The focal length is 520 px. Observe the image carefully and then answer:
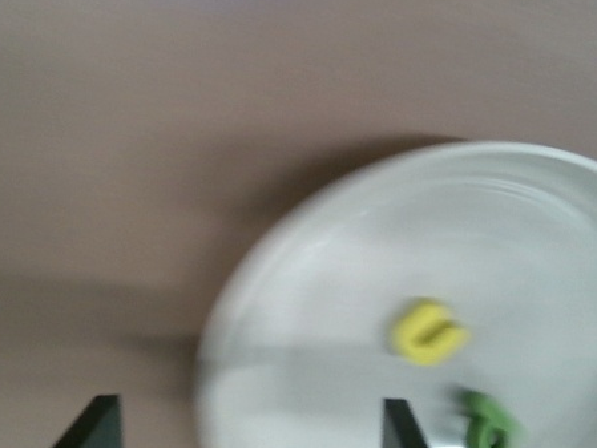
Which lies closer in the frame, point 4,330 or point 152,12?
point 152,12

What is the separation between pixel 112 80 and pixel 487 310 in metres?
0.170

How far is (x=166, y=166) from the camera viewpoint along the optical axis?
0.188 meters

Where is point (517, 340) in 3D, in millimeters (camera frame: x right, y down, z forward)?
(93, 50, 219)

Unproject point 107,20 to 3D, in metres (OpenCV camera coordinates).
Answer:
(-0.064, -0.068, 0.171)

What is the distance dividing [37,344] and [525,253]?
199 millimetres

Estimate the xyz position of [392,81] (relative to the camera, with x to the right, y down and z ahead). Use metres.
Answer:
(0.034, -0.051, 0.186)

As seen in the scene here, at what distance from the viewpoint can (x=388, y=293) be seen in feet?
0.673

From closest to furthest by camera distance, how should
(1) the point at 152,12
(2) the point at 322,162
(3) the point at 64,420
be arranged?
1. (1) the point at 152,12
2. (2) the point at 322,162
3. (3) the point at 64,420

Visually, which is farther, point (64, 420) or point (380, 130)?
point (64, 420)

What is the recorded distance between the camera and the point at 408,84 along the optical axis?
187mm

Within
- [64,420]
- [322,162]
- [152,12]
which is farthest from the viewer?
[64,420]

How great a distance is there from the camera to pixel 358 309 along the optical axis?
206 millimetres

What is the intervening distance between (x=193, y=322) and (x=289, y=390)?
49 mm

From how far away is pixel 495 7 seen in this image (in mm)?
181

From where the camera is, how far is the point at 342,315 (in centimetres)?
20.6

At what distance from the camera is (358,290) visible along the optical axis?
20.3cm

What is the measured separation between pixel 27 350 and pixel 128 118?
10.4 centimetres

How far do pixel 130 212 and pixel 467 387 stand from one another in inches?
6.27

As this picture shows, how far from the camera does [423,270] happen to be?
0.203m

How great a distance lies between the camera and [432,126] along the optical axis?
0.192 metres

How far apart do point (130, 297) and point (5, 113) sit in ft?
0.264
